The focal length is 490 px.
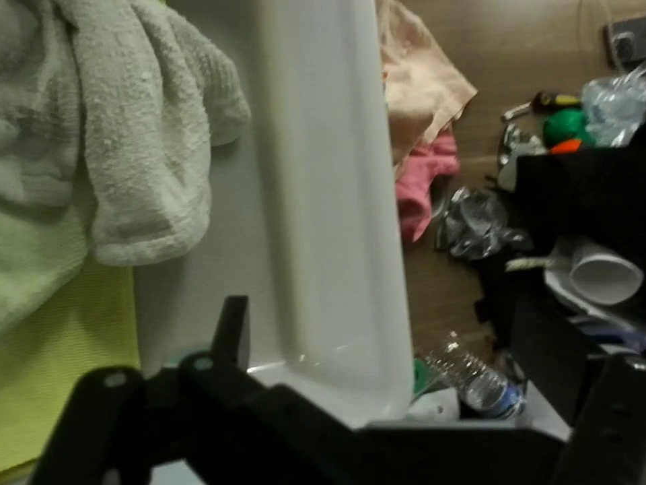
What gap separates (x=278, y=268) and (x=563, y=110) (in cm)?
68.1

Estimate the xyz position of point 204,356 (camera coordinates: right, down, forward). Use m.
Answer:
(-0.028, 0.027, 0.114)

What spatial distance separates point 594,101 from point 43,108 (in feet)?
2.70

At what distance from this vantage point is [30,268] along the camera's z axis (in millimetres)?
228

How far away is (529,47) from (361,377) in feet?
2.37

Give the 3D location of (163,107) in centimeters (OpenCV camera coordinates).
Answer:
(-8.3, -7.0, 25.1)

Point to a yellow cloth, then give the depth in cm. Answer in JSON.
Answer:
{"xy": [60, 378], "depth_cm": 25.3}

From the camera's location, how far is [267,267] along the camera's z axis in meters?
0.33

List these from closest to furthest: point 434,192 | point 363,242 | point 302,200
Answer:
point 363,242 → point 302,200 → point 434,192

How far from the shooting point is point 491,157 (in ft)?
2.55

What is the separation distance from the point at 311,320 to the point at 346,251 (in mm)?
66

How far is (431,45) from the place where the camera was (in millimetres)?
716

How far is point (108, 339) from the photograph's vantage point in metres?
0.27

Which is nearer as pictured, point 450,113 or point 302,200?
point 302,200

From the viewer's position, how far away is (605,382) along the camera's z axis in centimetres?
10.6

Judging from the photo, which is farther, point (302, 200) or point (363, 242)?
point (302, 200)

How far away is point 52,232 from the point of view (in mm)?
233

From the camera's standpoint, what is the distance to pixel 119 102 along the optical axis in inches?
8.71
